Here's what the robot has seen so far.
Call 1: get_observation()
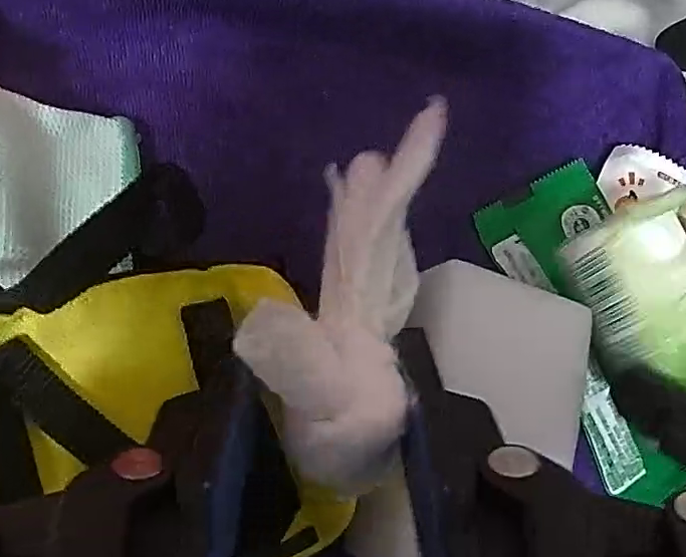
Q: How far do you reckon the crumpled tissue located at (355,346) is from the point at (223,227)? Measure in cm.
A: 7.0 centimetres
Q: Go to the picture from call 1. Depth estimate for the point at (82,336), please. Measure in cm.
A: 11.0 centimetres
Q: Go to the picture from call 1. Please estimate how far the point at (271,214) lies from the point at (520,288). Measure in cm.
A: 7.3 centimetres
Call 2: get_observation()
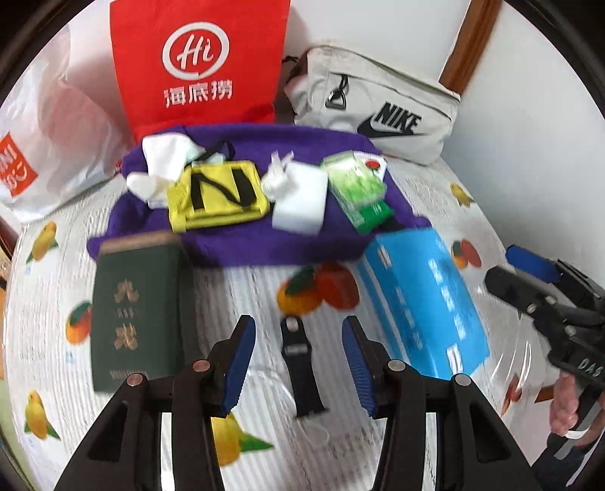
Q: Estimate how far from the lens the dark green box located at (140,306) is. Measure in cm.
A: 12.6 centimetres
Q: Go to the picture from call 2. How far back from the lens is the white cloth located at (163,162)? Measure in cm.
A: 21.6 centimetres
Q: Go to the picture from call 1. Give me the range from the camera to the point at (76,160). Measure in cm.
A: 13.6 centimetres
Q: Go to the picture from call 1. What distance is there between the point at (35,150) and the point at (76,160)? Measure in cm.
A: 1.4 centimetres
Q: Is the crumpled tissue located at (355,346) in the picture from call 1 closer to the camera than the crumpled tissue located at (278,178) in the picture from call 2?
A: Yes
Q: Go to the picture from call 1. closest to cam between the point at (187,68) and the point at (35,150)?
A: The point at (35,150)
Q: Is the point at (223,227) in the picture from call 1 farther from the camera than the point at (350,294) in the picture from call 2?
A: No
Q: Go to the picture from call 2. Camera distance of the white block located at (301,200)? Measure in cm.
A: 23.1 centimetres
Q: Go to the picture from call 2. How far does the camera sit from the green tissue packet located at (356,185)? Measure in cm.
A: 25.7 centimetres
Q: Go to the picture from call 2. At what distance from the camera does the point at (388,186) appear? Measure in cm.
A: 28.0 centimetres
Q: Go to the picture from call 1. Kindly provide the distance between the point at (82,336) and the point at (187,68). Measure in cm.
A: 10.0 centimetres
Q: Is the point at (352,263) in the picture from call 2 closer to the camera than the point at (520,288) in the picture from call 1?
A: No
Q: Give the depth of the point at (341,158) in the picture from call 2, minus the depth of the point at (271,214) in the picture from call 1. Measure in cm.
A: 9.4 centimetres
